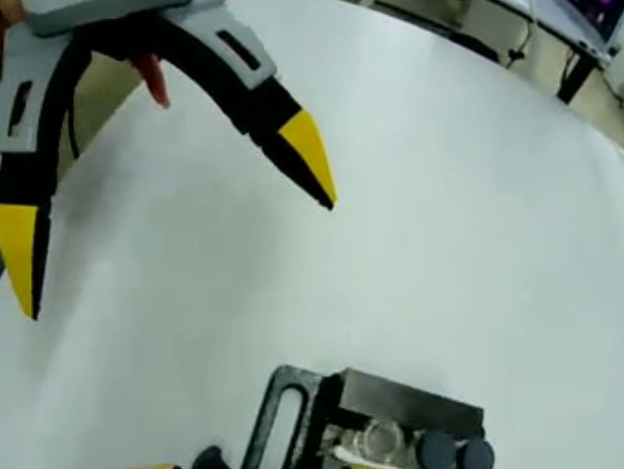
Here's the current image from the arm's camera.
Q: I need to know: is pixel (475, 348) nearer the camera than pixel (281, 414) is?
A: nope
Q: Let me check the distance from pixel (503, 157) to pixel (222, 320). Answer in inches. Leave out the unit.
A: 12.6
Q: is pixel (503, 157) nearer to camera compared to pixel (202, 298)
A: nope
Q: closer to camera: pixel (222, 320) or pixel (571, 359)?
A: pixel (222, 320)
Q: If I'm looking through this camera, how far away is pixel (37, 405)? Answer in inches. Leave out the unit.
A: 6.2
